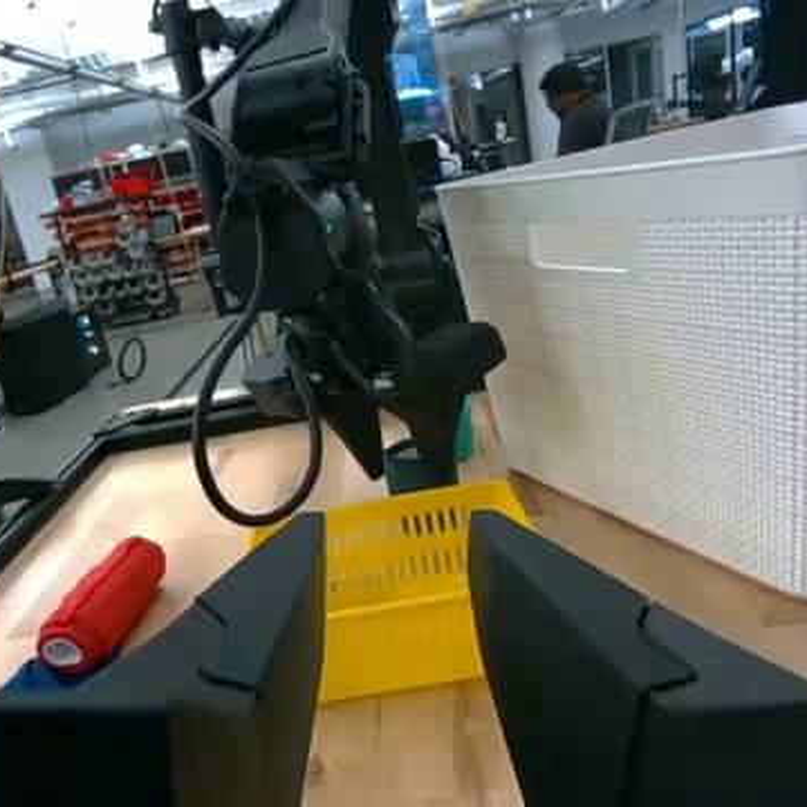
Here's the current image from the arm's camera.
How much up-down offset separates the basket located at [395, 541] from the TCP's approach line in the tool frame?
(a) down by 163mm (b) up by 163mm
(a)
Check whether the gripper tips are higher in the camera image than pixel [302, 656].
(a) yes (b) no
(a)
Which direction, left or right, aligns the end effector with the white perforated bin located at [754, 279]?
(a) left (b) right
(b)
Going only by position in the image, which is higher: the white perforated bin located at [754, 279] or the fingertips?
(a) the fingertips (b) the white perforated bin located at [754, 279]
(b)
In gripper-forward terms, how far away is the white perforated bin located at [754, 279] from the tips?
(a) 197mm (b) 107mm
(a)
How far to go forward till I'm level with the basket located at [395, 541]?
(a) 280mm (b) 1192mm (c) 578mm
(a)
